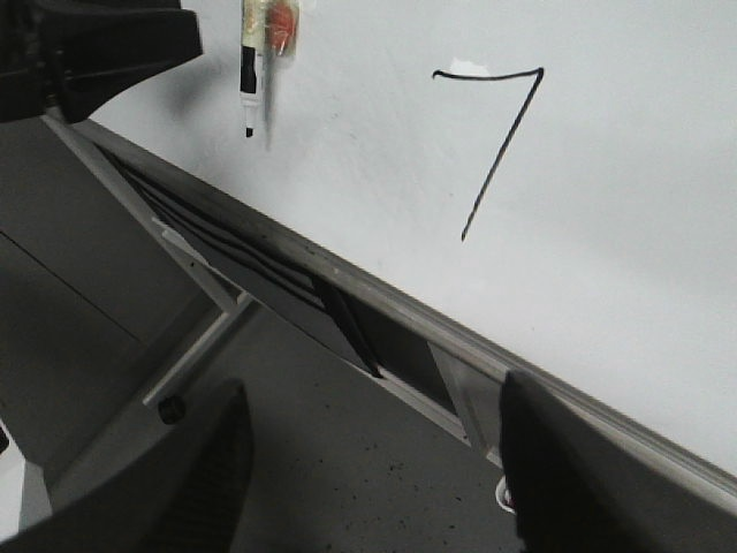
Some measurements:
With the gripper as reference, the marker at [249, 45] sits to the left.
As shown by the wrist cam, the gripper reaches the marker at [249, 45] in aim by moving up.
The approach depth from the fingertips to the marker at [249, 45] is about 28 centimeters.
